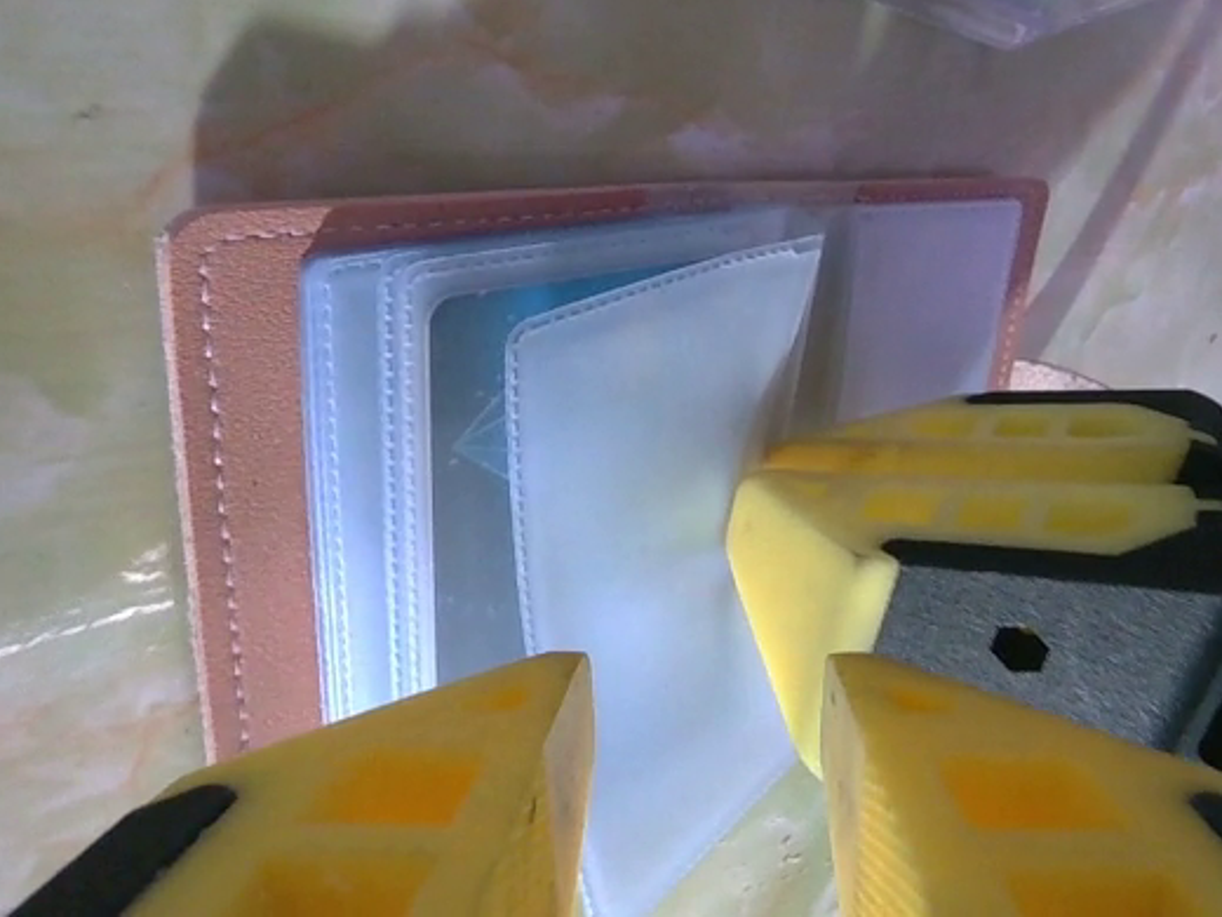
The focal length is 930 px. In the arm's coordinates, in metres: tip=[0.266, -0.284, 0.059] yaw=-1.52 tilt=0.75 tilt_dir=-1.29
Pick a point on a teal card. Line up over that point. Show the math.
Teal card: at (473, 377)
Going straight down, the gripper lands at: (530, 512)
Error right in the picture ≈ -0.005 m
Error up in the picture ≈ 0.019 m
Picture right, in the arm's axes = (cos(yaw), sin(yaw)) = (cos(-1.52), sin(-1.52)) = (0.051, -0.999)
Picture up, in the arm's axes = (-sin(yaw), cos(yaw)) = (0.999, 0.051)
Move = error right · picture right + error up · picture up = -0.005 · (0.051, -0.999) + 0.019 · (0.999, 0.051) = (0.019, 0.006) m
Goal = tip + move = (0.266, -0.284) + (0.019, 0.006) = (0.285, -0.278) m
Length of the move = √(0.019² + 0.006²) = 0.01992 m
Already lined up (within 0.02 m)? 0.01992 < 0.02, so yes
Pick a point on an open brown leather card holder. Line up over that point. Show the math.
Open brown leather card holder: at (238, 471)
Going straight down, the gripper lands at: (530, 512)
Error right in the picture ≈ -0.030 m
Error up in the picture ≈ 0.013 m
Picture right, in the arm's axes = (cos(yaw), sin(yaw)) = (cos(-1.52), sin(-1.52)) = (0.051, -0.999)
Picture up, in the arm's axes = (-sin(yaw), cos(yaw)) = (0.999, 0.051)
Move = error right · picture right + error up · picture up = -0.030 · (0.051, -0.999) + 0.013 · (0.999, 0.051) = (0.011, 0.031) m
Goal = tip + move = (0.266, -0.284) + (0.011, 0.031) = (0.277, -0.253) m
Length of the move = √(0.011² + 0.031²) = 0.033 m
Already lined up (within 0.02 m)? 0.033 ≥ 0.02, so no
